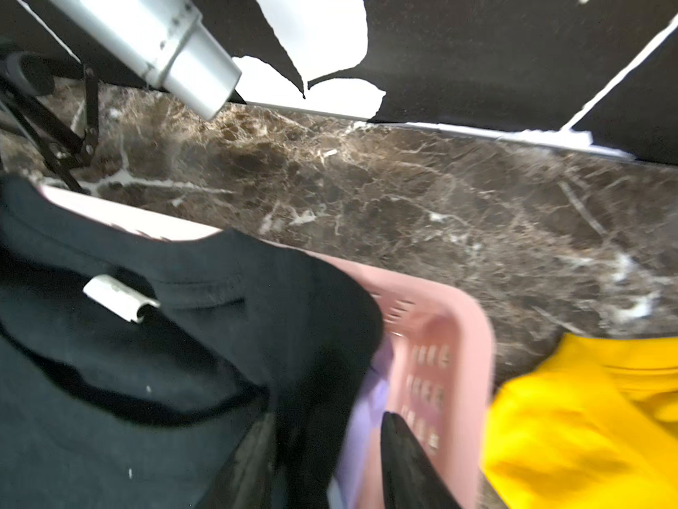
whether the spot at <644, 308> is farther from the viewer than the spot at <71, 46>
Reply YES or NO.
NO
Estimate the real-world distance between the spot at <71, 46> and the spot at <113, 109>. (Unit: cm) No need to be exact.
10
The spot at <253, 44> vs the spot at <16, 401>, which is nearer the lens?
spot at <16, 401>
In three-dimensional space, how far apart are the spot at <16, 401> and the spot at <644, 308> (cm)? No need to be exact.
34
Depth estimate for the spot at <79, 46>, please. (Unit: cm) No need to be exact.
28
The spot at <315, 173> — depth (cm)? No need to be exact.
23
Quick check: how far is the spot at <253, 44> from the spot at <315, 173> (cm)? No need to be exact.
11
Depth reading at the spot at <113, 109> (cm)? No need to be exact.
26
